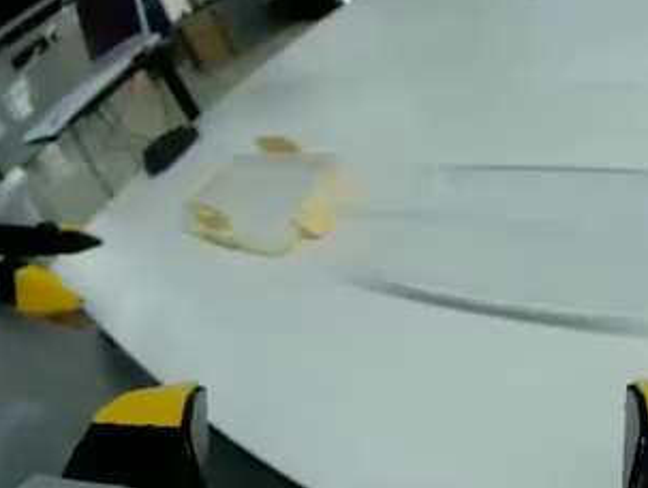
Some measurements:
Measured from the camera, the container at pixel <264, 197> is 0.404 m away.
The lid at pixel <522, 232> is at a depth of 0.236 m.
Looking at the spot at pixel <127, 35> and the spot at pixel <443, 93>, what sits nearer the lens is the spot at pixel <443, 93>.
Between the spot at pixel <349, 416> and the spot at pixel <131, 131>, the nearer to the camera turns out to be the spot at pixel <349, 416>.
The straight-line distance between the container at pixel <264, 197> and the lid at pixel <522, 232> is 0.237 m.
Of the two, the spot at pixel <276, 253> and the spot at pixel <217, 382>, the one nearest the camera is the spot at pixel <217, 382>.
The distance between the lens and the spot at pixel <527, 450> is 0.156 m.
